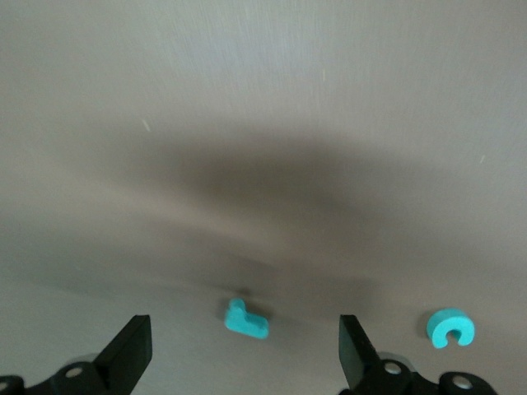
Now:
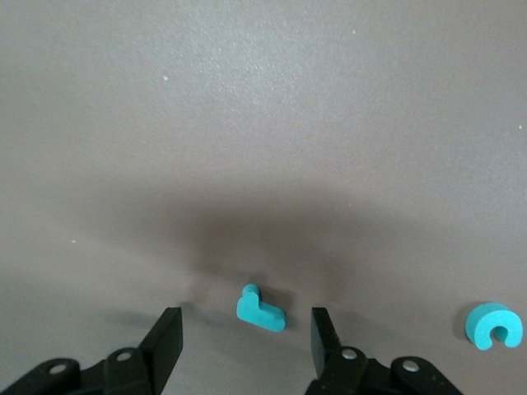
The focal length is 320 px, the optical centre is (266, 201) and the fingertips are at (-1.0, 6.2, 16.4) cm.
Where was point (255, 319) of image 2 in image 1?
[241, 328]
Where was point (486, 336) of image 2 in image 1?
[442, 337]
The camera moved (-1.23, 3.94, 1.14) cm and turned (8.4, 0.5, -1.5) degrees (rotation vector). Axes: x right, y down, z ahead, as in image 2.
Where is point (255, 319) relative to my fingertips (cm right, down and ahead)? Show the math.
Same point in image 1: (241, 328)
Lens distortion: small
Corrected for the turn = (241, 328) rotated by (-8.4, -0.5, 1.5) degrees = (232, 385)
Disparity in y = 385 - 319 = 66 px
Pixels from centre = 385 - 201 = 184 px
Depth = (focal length × move down - pixels from centre × move ahead) / disparity = (320 × 3.94 - 184 × 1.14) / 66 = (1260.8 - 209.76) / 66 = 1051.04 / 66 = 15.9 cm
Right of the camera = (x - centre x) × depth / focal length = (255 - 266) × 15.9 / 320 = -0.5 cm
Down from the camera = (y - centre y) × depth / focal length = (319 - 201) × 15.9 / 320 = 5.9 cm
From the fingertips = (right, down, depth) - fingertips = (-0.5, 5.9, 15.9) - (-1.0, 6.2, 16.4) = (0.5, -0.3, -0.5) cm
Between the fingers? yes
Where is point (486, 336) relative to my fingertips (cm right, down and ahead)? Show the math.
Same point in image 1: (442, 337)
Lens distortion: small
Corrected for the turn = (442, 337) rotated by (-8.4, -0.5, 1.5) degrees = (448, 401)
Disparity in y = 401 - 336 = 65 px
Pixels from centre = 401 - 201 = 200 px
Depth = (focal length × move down - pixels from centre × move ahead) / disparity = (320 × 3.94 - 200 × 1.14) / 65 = (1260.8 - 228) / 65 = 1032.8 / 65 = 15.9 cm
Right of the camera ≈ 11.1 cm
Down from the camera ≈ 6.8 cm
From the fingertips = (right, down, depth) - fingertips = (11.1, 6.8, 15.9) - (-1.0, 6.2, 16.4) = (12.1, 0.6, -0.5) cm
Between the fingers? no
